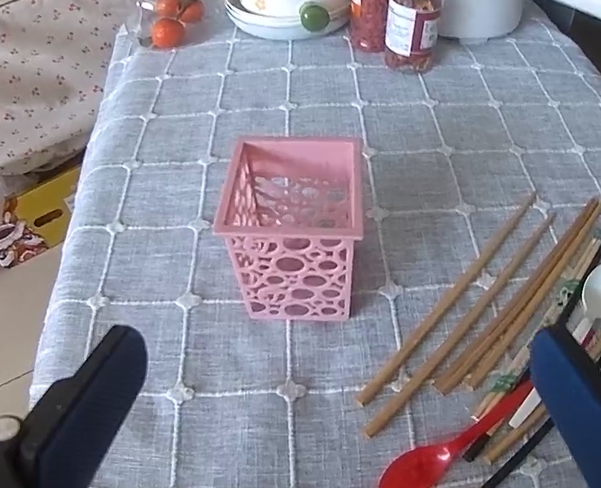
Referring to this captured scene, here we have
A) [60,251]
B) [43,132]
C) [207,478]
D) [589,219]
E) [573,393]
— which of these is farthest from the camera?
[60,251]

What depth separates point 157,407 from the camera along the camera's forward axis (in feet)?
0.900

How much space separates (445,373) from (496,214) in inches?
5.92

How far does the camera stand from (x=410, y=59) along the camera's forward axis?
459 mm

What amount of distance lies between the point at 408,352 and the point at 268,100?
292 millimetres

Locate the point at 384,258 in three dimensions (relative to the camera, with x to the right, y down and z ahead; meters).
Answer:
(0.062, 0.011, 0.336)

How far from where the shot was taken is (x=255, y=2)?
0.480 m

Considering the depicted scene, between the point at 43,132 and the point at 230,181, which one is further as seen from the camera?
the point at 43,132

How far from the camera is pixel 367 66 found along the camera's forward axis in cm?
48.5

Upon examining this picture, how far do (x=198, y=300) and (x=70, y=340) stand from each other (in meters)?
0.103

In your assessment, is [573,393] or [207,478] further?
[207,478]

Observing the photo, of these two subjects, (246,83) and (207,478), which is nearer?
(207,478)

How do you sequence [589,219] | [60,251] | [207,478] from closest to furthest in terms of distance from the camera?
[207,478] < [589,219] < [60,251]

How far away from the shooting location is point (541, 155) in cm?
39.1

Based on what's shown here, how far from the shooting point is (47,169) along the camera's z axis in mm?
668

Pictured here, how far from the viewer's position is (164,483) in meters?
0.242

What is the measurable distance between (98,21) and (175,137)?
13.38 inches

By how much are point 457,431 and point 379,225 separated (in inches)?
6.64

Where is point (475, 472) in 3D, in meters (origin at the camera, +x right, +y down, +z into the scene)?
(0.101, 0.140, 0.236)

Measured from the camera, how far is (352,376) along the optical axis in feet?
0.933

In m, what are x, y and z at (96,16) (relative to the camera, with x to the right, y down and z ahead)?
(-0.316, -0.332, 0.579)

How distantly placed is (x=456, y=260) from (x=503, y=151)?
0.141m

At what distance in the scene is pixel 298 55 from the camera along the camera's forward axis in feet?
1.642
